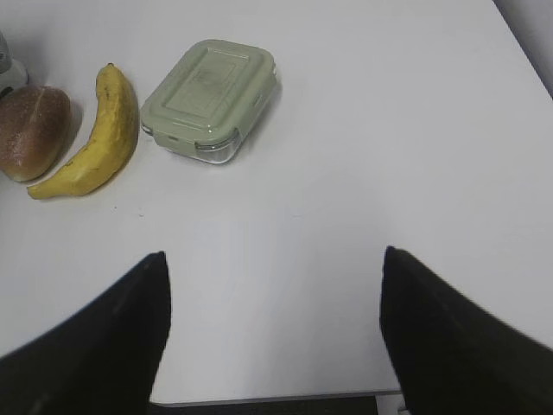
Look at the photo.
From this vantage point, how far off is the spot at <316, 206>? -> 39.9 cm.
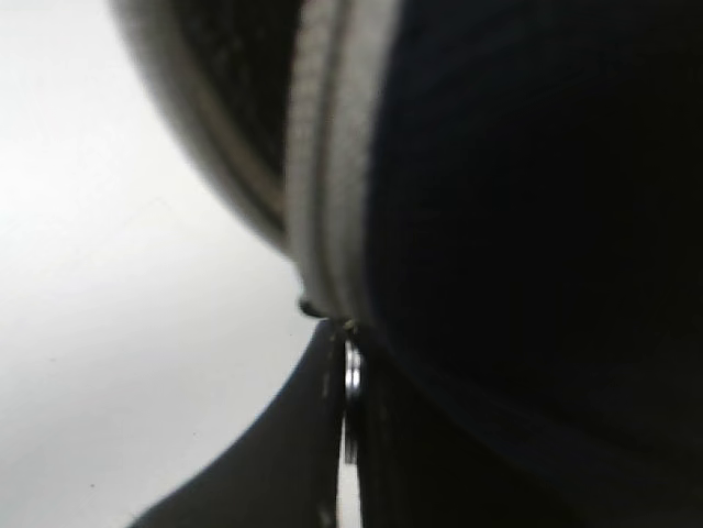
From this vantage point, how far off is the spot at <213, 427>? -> 17.8 cm.
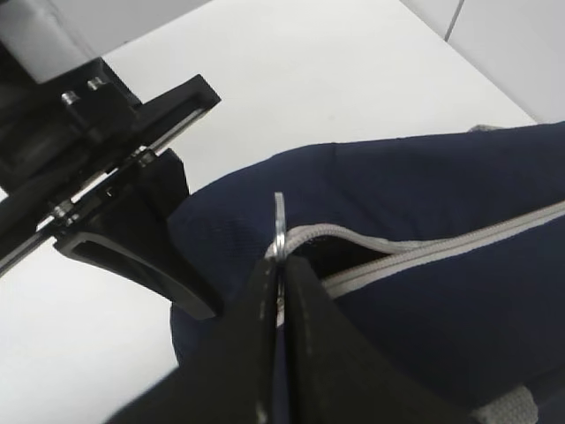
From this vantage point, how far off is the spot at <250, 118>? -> 47.2 cm.
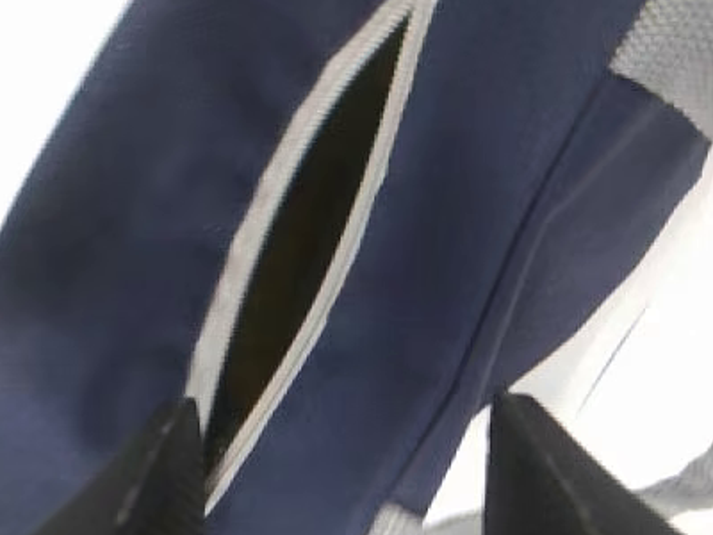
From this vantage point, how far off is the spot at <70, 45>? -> 41.6 cm.
